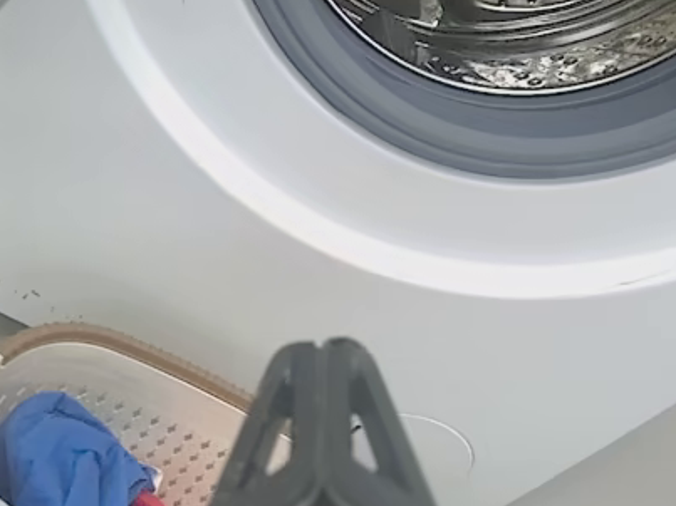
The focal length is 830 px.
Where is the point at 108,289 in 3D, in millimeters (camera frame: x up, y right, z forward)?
(-26, -164, 582)

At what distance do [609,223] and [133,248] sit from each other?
311 mm

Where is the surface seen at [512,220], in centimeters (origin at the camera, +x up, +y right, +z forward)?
(2.0, 11.0, 52.7)

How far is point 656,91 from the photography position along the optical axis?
485 mm

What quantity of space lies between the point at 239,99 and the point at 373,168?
9.1 centimetres

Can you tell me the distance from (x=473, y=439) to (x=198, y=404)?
232 millimetres

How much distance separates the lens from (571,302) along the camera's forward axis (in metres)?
0.541

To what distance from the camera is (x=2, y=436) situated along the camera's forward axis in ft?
1.438

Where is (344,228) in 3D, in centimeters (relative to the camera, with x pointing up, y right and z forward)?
(1.5, 0.3, 54.0)

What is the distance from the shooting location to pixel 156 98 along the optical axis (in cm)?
48.7

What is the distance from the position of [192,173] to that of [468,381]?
0.251 m

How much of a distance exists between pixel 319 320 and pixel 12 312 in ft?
0.762

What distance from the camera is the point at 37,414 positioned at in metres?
0.433

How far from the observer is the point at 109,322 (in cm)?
60.0

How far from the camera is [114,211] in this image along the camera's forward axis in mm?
536

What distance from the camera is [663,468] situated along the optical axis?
1.048m

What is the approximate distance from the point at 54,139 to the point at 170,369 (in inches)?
6.23

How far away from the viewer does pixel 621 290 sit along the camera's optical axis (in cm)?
52.9
